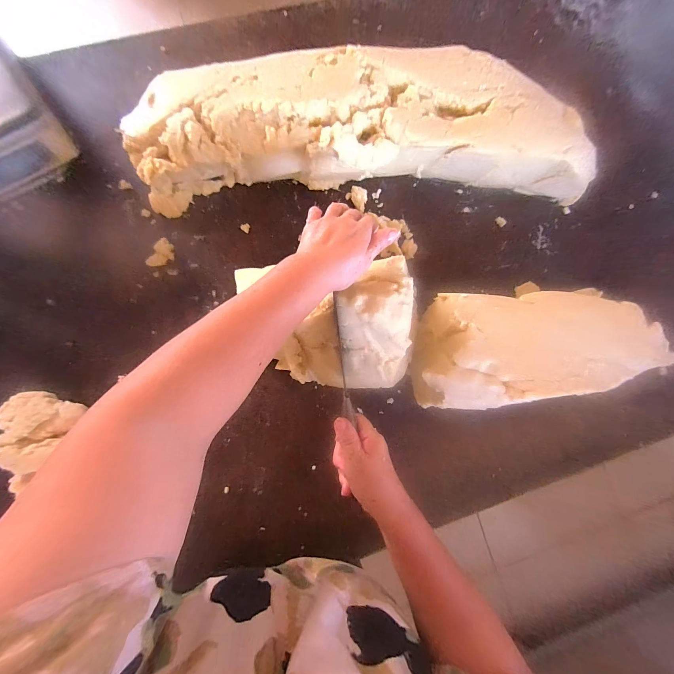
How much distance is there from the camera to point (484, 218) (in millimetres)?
594

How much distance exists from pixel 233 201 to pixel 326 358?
384mm

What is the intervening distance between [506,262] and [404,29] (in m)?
0.570

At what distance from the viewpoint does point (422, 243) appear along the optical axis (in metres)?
0.589

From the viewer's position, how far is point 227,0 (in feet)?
5.420

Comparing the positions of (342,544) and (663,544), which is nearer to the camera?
(342,544)

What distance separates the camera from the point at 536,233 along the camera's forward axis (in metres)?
0.598

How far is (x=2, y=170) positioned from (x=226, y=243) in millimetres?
384

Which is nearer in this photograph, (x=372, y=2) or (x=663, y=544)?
(x=372, y=2)

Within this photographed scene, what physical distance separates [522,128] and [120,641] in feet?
2.318

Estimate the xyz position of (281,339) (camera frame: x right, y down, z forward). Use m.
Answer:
(-0.057, 0.003, 0.296)

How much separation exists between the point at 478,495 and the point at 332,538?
0.271 metres

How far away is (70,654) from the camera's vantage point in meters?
0.120

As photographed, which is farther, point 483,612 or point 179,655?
point 483,612

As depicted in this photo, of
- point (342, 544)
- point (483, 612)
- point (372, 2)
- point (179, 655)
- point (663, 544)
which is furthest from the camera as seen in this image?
point (663, 544)

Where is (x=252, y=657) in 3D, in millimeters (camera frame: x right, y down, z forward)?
(-56, 214, 196)

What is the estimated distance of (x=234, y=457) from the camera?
0.510 metres

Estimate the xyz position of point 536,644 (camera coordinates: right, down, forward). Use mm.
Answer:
(747, 1155, 1099)

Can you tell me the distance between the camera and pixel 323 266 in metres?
0.314

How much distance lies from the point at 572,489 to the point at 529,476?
1.272 m

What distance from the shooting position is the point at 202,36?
2.038 ft

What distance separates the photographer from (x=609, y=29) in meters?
0.679

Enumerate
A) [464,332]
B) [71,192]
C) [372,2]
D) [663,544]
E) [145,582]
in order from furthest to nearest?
[663,544]
[372,2]
[71,192]
[464,332]
[145,582]
